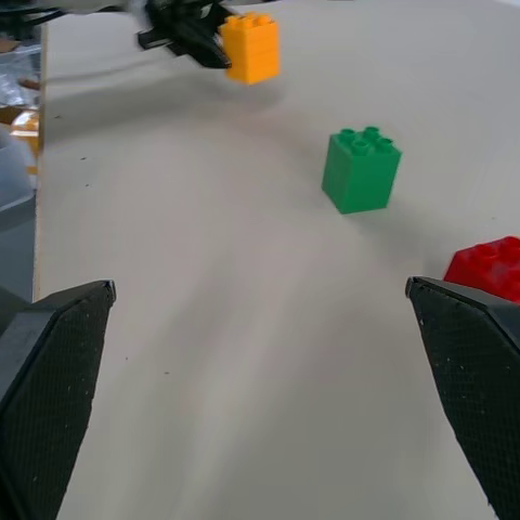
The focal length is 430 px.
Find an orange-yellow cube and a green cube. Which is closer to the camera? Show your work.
Orange-yellow cube: at (250, 35), depth ≈ 31.4 cm
Green cube: at (363, 159), depth ≈ 23.6 cm
Comparison: 23.6 < 31.4
Answer: green cube
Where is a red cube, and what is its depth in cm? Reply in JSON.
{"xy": [501, 268], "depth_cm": 17.0}
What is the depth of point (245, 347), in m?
0.186
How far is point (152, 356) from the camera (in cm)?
18.1
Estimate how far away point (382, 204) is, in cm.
26.0
